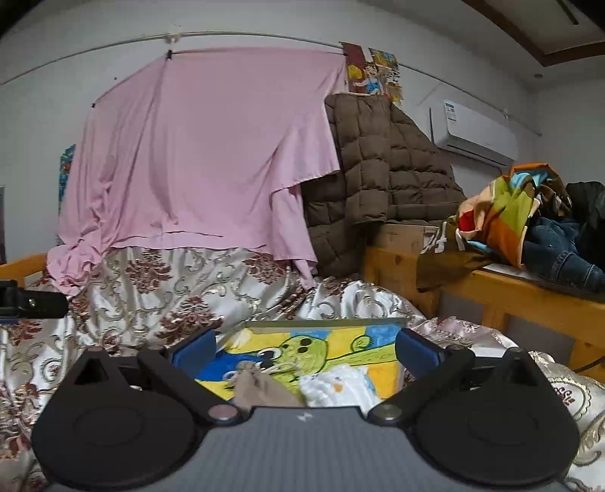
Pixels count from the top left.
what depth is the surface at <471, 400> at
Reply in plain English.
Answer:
0.054 meters or so.
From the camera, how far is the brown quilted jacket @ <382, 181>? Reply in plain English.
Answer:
It's about 0.759 meters away.
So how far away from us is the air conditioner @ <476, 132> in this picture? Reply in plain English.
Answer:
Somewhere near 1.404 meters.
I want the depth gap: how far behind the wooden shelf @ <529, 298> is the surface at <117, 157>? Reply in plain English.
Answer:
Around 0.649 meters deeper.
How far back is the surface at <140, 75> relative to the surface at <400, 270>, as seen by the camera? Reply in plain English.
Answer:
Something like 0.292 meters.
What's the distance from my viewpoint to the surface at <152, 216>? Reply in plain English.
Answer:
Approximately 1.043 meters.
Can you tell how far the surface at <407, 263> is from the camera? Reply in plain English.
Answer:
The camera is 0.661 meters from the surface at <407, 263>.
